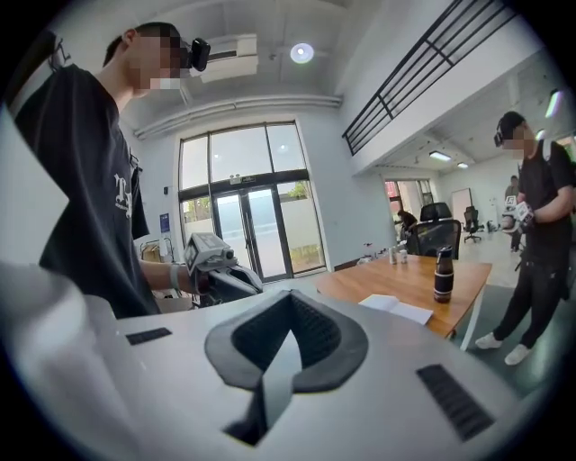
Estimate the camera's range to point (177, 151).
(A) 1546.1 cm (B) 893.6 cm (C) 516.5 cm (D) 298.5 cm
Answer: D
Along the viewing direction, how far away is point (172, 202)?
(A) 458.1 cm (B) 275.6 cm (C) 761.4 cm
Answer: B
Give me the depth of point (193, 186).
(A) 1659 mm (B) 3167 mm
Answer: B
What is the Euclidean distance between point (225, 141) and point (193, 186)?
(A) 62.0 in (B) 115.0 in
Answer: A
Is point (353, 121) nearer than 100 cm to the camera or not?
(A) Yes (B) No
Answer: B
